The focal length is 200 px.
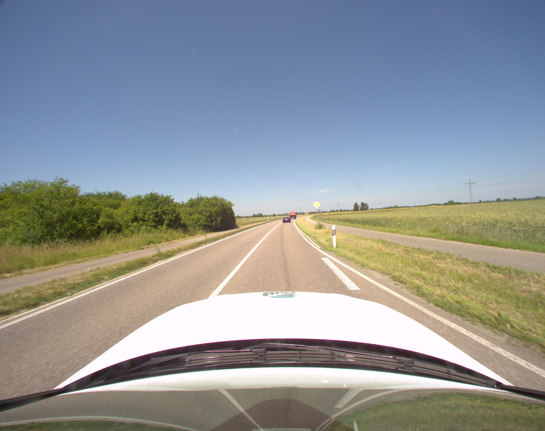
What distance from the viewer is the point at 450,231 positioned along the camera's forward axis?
38.0ft

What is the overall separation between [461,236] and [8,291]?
1761 cm

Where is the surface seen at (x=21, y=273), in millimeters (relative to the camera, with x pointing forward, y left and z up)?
(8726, 10904, -2510)

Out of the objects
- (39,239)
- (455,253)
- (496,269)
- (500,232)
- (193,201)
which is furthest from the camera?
(193,201)

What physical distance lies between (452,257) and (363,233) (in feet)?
31.2

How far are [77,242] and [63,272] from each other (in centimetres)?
997

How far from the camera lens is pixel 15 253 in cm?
1020

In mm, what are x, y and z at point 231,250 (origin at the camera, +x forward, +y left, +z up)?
(9302, 2048, -1652)

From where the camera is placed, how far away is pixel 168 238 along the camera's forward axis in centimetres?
2057

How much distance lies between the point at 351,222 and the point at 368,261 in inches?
910

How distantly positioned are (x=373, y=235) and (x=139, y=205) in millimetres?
23579

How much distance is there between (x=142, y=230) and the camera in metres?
20.8

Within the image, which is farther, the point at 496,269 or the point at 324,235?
the point at 324,235

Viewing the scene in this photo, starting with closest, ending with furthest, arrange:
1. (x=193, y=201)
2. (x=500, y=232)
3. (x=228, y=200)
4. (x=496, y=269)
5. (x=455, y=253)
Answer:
(x=496, y=269), (x=455, y=253), (x=500, y=232), (x=193, y=201), (x=228, y=200)

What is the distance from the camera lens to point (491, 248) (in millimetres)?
7760

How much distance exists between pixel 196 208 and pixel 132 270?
85.9 ft

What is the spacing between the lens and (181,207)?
33075 millimetres

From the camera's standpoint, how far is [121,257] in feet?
40.2

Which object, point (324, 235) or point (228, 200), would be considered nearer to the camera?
point (324, 235)

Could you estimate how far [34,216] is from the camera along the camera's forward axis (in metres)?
14.3

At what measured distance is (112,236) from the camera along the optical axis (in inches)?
732

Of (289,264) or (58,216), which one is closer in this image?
(289,264)

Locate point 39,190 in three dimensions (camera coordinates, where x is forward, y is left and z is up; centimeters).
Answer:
(1672, 1944, 195)
